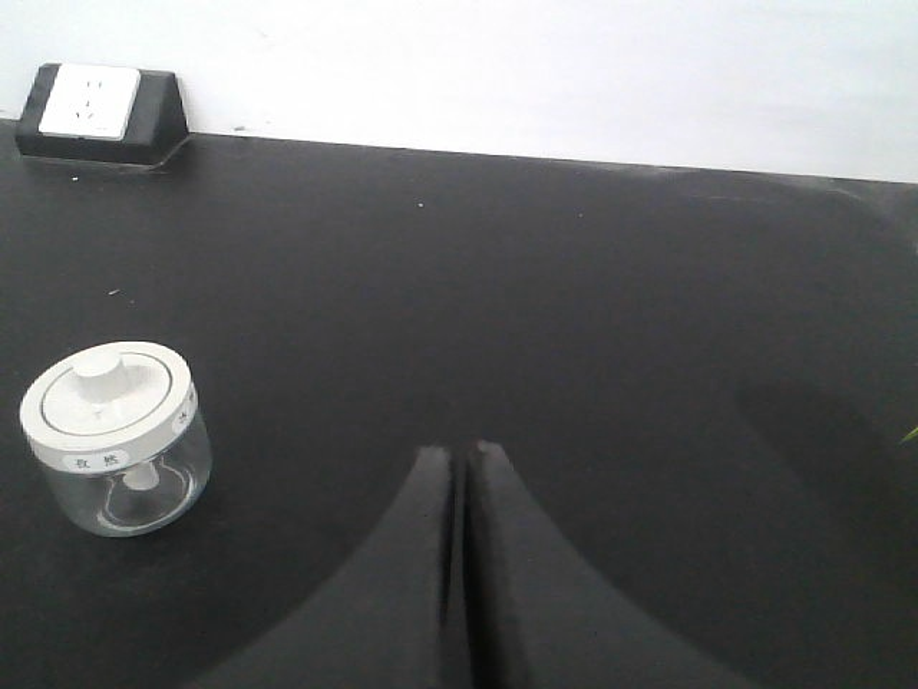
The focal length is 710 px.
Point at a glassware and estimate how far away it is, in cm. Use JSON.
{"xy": [115, 438], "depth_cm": 33.6}
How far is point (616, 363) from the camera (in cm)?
51.7
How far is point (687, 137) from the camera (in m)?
0.771
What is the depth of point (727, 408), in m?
0.484
